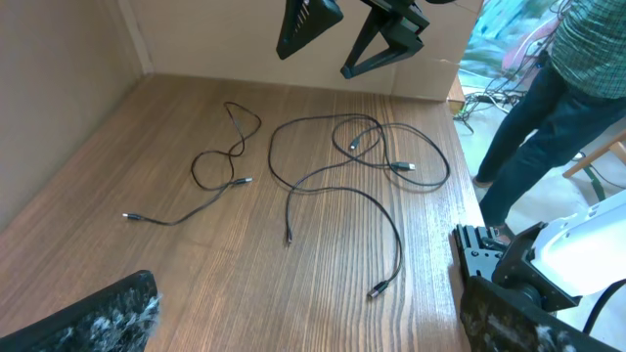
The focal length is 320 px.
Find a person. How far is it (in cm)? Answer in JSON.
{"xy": [558, 89], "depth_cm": 111.9}
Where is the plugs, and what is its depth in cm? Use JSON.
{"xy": [377, 289], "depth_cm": 45.6}
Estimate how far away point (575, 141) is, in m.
1.08
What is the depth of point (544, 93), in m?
1.17
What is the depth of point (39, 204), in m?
0.54
